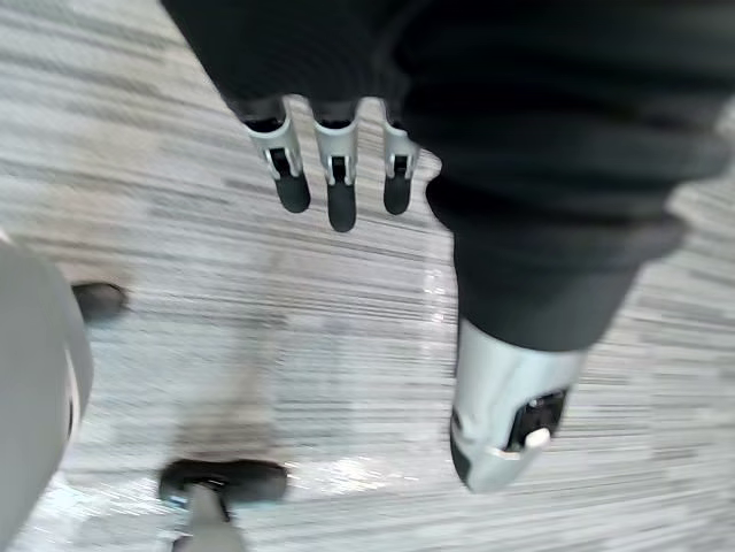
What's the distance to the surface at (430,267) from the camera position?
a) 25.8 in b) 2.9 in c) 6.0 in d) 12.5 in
a
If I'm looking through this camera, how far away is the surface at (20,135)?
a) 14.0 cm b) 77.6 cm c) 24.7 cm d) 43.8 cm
d
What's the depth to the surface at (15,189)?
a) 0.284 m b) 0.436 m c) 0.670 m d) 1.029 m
b
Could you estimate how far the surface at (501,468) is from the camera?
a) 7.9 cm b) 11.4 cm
a
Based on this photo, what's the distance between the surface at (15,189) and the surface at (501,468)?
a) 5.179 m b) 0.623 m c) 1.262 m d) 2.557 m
b
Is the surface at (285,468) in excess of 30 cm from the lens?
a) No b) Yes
b
